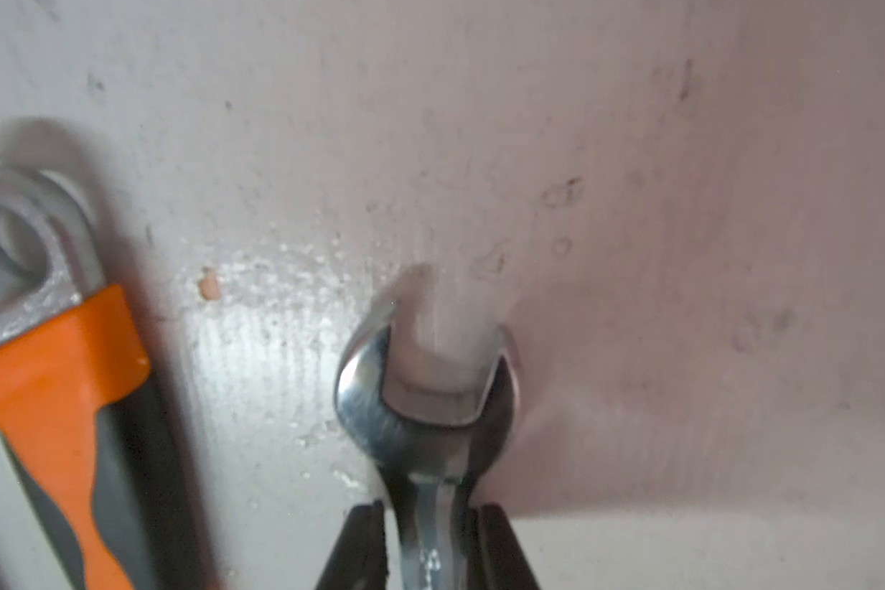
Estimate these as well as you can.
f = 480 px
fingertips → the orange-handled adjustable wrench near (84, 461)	6.8 centimeters
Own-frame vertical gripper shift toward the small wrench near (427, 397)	Up
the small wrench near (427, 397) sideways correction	0.3 centimeters left
